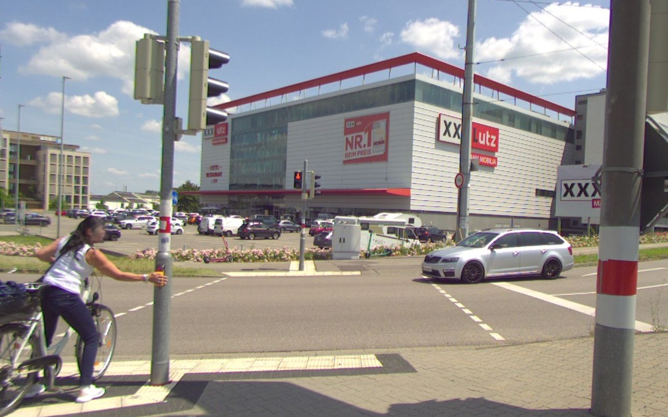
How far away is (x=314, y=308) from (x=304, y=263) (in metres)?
9.46

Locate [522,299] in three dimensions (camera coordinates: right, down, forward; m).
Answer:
(3.80, 1.77, 10.38)

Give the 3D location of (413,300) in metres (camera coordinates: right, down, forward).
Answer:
(1.58, 1.76, 10.25)

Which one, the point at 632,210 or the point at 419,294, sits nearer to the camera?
the point at 419,294

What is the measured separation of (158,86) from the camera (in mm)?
5049

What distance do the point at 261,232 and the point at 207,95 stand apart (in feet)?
159

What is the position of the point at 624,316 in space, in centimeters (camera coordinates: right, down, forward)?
(482, 172, 846)

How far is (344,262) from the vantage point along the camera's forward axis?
19152 millimetres

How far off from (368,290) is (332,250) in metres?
10.1

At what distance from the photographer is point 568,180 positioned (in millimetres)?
43610

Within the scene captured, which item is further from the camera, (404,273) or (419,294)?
(404,273)

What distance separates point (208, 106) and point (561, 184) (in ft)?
145

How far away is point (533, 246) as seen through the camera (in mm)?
14441

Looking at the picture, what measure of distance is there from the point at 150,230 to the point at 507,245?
48.7m

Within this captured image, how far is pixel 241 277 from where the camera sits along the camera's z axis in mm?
15697

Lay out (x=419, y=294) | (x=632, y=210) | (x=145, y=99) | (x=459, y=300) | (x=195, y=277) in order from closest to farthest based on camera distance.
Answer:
1. (x=145, y=99)
2. (x=459, y=300)
3. (x=419, y=294)
4. (x=195, y=277)
5. (x=632, y=210)

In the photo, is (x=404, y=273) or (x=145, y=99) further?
(x=404, y=273)

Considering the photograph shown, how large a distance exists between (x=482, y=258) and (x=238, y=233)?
40.3 meters

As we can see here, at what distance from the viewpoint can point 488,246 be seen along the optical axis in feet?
45.8

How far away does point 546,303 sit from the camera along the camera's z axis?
9955 mm

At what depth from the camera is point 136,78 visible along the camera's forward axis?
5.00 meters

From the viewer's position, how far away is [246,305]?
9.72 m

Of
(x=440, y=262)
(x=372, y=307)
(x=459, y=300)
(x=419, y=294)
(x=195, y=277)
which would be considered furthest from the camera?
(x=195, y=277)
